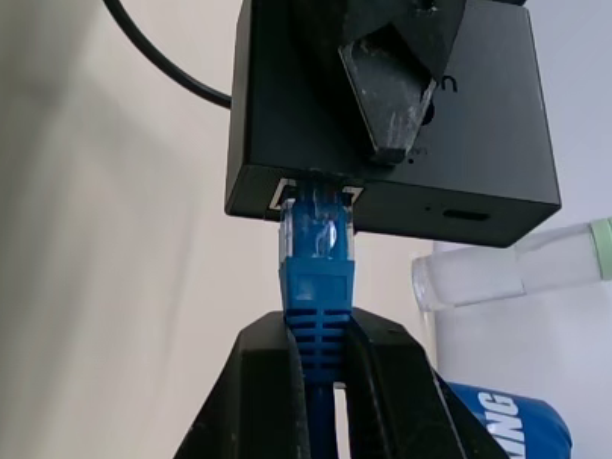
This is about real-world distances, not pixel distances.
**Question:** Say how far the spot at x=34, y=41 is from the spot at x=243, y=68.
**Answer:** Somewhere around 5.9 in.

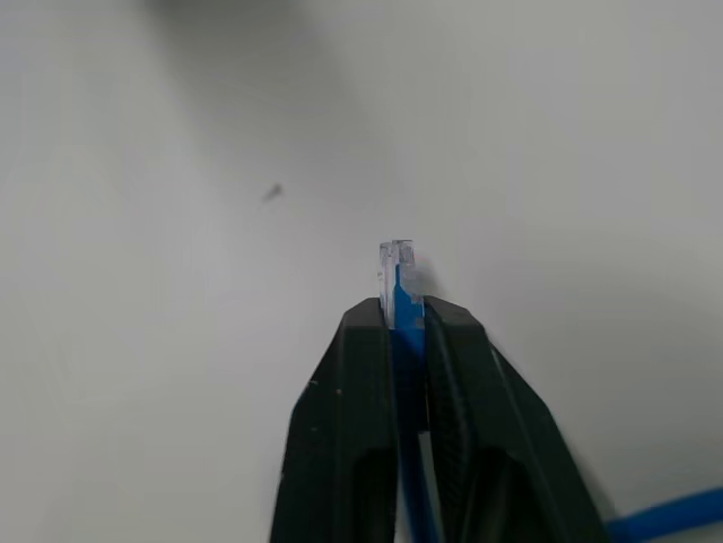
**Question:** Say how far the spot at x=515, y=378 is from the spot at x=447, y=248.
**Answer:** Somewhere around 2.0 in.

